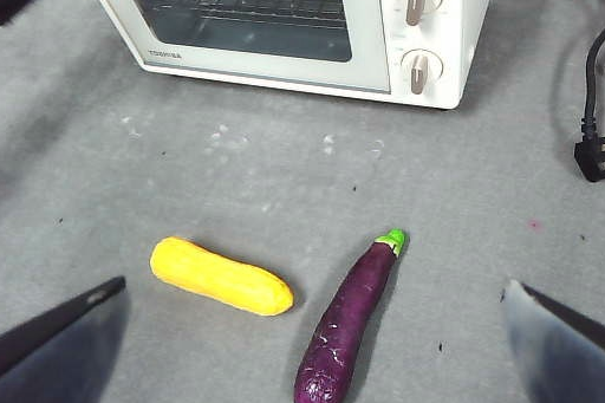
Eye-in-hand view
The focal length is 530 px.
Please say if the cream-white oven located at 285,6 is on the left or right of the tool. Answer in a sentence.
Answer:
In the photo, the cream-white oven located at 285,6 is found to the left of the gripper.
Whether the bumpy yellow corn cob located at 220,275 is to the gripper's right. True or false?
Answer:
false
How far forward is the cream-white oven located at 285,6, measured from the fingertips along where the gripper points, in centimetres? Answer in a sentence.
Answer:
The approach-axis offset between the TCP and the cream-white oven located at 285,6 is 37.6 cm.
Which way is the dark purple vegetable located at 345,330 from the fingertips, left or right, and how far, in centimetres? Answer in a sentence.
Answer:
Relative to the jaws, the side-to-side position of the dark purple vegetable located at 345,330 is 2.1 cm right.
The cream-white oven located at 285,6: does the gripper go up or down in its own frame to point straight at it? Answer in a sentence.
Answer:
In gripper coordinates, pointing straight at the cream-white oven located at 285,6 requires the gripper to move up.
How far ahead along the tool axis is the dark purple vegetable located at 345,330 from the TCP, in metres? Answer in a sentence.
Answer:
In the gripper's forward direction, the gap from the tips to the dark purple vegetable located at 345,330 measures 0.206 m.
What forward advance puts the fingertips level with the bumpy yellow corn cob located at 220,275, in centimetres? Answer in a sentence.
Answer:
Looking down the gripper's axis, the fingertips are behind the bumpy yellow corn cob located at 220,275 by 26.0 cm.
